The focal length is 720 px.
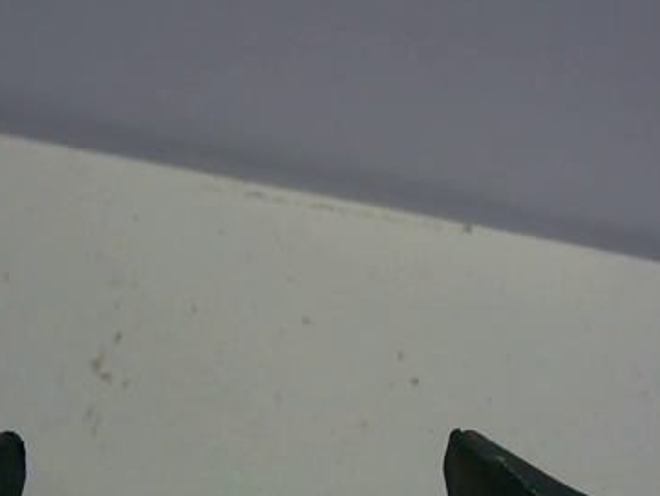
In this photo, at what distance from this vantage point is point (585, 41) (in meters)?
0.651

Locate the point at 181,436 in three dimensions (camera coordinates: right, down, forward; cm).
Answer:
(-11.0, 13.9, 51.2)

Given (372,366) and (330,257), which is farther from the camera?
(330,257)

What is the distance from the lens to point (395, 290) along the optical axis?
680 millimetres

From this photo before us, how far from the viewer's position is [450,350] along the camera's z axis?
2.143ft

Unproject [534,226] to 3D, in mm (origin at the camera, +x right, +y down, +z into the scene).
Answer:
(227, -22, 816)

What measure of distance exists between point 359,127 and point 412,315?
18.7cm

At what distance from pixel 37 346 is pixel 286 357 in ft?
0.647

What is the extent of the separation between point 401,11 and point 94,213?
31.2 centimetres

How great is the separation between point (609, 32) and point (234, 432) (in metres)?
0.462

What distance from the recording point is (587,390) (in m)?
0.675

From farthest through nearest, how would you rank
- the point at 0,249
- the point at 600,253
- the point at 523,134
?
the point at 600,253, the point at 523,134, the point at 0,249

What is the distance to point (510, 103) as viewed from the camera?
693 millimetres

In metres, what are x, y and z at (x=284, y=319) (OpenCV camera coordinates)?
(-0.040, 0.062, 0.614)

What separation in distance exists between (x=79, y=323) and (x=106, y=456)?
11.5 centimetres

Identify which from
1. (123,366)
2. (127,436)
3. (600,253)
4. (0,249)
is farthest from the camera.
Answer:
(600,253)

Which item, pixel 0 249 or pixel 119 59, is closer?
pixel 0 249

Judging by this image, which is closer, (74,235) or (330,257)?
(74,235)

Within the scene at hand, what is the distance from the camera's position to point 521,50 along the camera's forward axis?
2.140 feet

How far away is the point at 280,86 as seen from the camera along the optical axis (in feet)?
2.172

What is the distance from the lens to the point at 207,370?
1.822 ft

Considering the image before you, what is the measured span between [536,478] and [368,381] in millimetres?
491

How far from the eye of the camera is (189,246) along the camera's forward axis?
0.634 m
